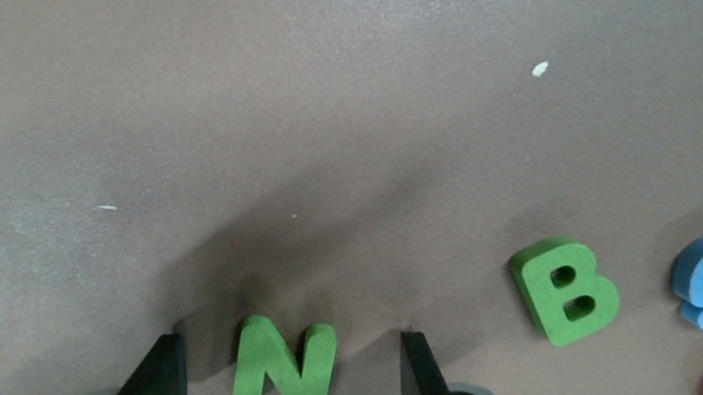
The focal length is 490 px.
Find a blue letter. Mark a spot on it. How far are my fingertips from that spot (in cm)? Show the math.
Where the fingertips would meet: at (292, 350), depth ≈ 16.4 cm
Blue letter: at (702, 278), depth ≈ 14.5 cm
Ahead = object depth - fingertip depth = 14.5 - 16.4 = -1.9 cm
Right of the fingertips ≈ 12.6 cm
Down from the fingertips ≈ -2.8 cm
Straight-line distance = sqrt(ahead^2 + right^2 + down^2) = sqrt((-1.9)^2 + 12.6^2 + (-2.8)^2) = 13.0 cm
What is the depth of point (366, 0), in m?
0.135
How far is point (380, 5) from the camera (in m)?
0.135
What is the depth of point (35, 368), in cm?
15.2
